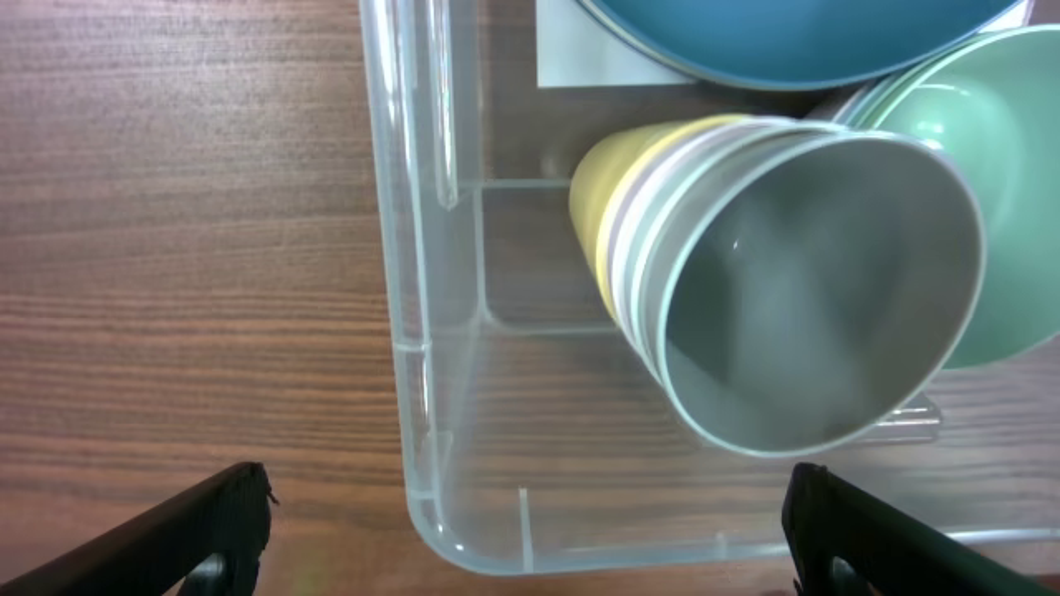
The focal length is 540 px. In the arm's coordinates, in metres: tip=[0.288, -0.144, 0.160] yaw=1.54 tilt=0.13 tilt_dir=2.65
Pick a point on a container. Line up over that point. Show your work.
Container: at (560, 480)
Going straight down, the gripper lands at: (507, 251)
Offset right in the picture ≈ 0.029 m
Offset up in the picture ≈ -0.135 m
Picture right, in the arm's axes = (cos(yaw), sin(yaw)) = (cos(1.54), sin(1.54)) = (0.031, 1.000)
Picture up, in the arm's axes = (-sin(yaw), cos(yaw)) = (-1.000, 0.031)
Move = offset right · picture right + offset up · picture up = 0.029 · (0.031, 1.000) + (-0.135) · (-1.000, 0.031) = (0.136, 0.025) m
Target = tip + move = (0.288, -0.144) + (0.136, 0.025) = (0.424, -0.119) m
Length of the move = √(0.136² + 0.025²) = 0.138 m
Lined up before moving (within 0.02 m)? 0.138 ≥ 0.02, so no
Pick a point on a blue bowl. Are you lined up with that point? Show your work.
Blue bowl: at (759, 43)
Going straight down, the gripper lands at: (507, 251)
Offset right in the picture ≈ 0.097 m
Offset up in the picture ≈ 0.089 m
Picture right, in the arm's axes = (cos(yaw), sin(yaw)) = (cos(1.54), sin(1.54)) = (0.031, 1.000)
Picture up, in the arm's axes = (-sin(yaw), cos(yaw)) = (-1.000, 0.031)
Move = offset right · picture right + offset up · picture up = 0.097 · (0.031, 1.000) + 0.089 · (-1.000, 0.031) = (-0.086, 0.100) m
Target = tip + move = (0.288, -0.144) + (-0.086, 0.100) = (0.202, -0.044) m
Length of the move = √((-0.086)² + 0.100²) = 0.132 m
Lined up (within 0.02 m)? 0.132 ≥ 0.02, so no
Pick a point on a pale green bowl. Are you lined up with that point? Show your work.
Pale green bowl: at (978, 105)
Going straight down, the gripper lands at: (507, 251)
Offset right in the picture ≈ 0.190 m
Offset up in the picture ≈ 0.068 m
Picture right, in the arm's axes = (cos(yaw), sin(yaw)) = (cos(1.54), sin(1.54)) = (0.031, 1.000)
Picture up, in the arm's axes = (-sin(yaw), cos(yaw)) = (-1.000, 0.031)
Move = offset right · picture right + offset up · picture up = 0.190 · (0.031, 1.000) + 0.068 · (-1.000, 0.031) = (-0.062, 0.192) m
Target = tip + move = (0.288, -0.144) + (-0.062, 0.192) = (0.226, 0.048) m
Length of the move = √((-0.062)² + 0.192²) = 0.202 m
Lined up (within 0.02 m)? 0.202 ≥ 0.02, so no
